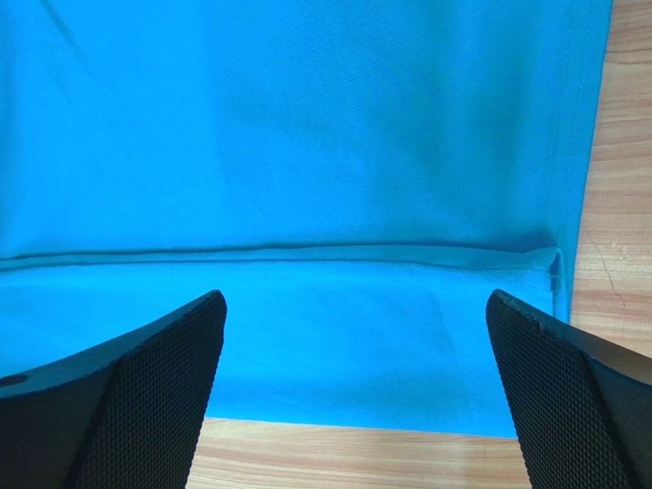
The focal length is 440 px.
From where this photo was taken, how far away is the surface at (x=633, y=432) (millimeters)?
roughly 66mm
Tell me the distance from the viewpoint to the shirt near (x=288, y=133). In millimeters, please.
roughly 230mm
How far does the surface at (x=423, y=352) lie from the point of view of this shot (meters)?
roughly 0.253m
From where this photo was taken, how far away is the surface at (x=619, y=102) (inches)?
roughly 7.4in
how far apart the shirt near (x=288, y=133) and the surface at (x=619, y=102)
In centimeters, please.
roughly 15.9cm
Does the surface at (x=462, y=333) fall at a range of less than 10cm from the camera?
nope
